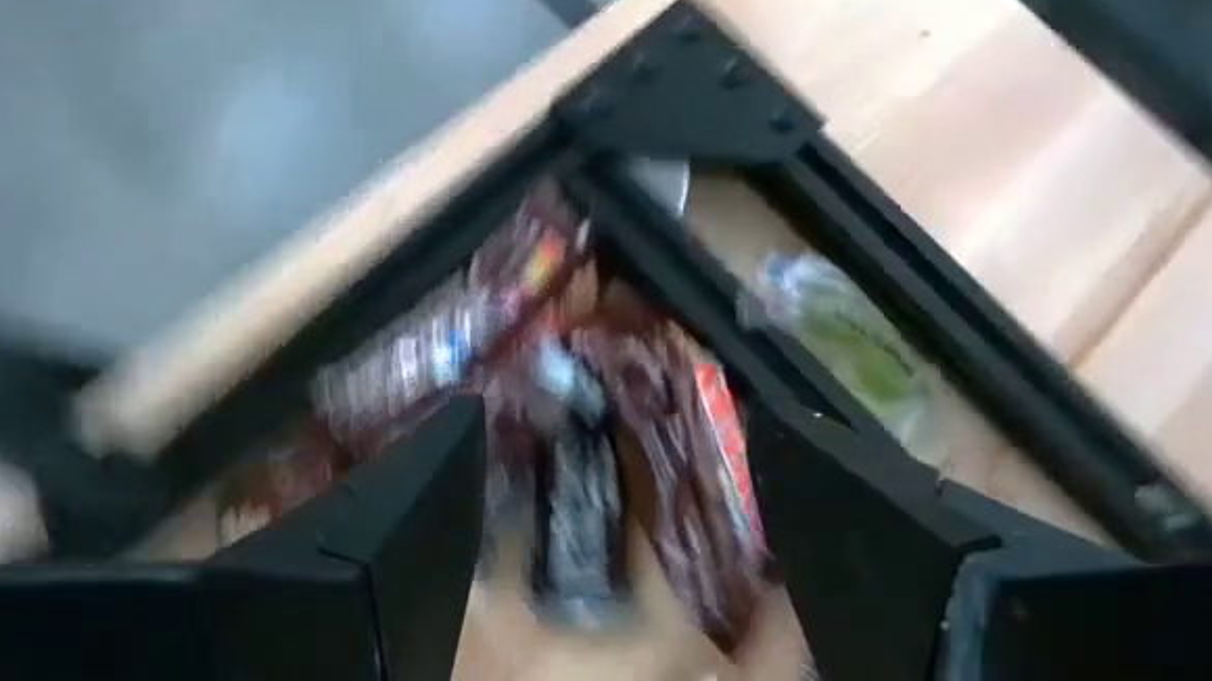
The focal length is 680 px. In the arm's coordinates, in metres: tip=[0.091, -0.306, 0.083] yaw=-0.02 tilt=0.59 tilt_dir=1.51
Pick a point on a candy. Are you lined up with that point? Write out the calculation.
Candy: pixel (581, 400)
Where the gripper would land: (592, 438)
Error right in the picture ≈ -0.003 m
Error up in the picture ≈ 0.010 m
Picture right, in the arm's axes = (cos(yaw), sin(yaw)) = (cos(-0.02), sin(-0.02)) = (1.000, -0.020)
Picture up, in the arm's axes = (-sin(yaw), cos(yaw)) = (0.020, 1.000)
Move = error right · picture right + error up · picture up = -0.003 · (1.000, -0.020) + 0.010 · (0.020, 1.000) = (-0.003, 0.010) m
Goal = tip + move = (0.091, -0.306) + (-0.003, 0.010) = (0.088, -0.296) m
Distance to move = √((-0.003)² + 0.010²) = 0.010 m
Lined up (within 0.02 m)? 0.010 < 0.02, so yes
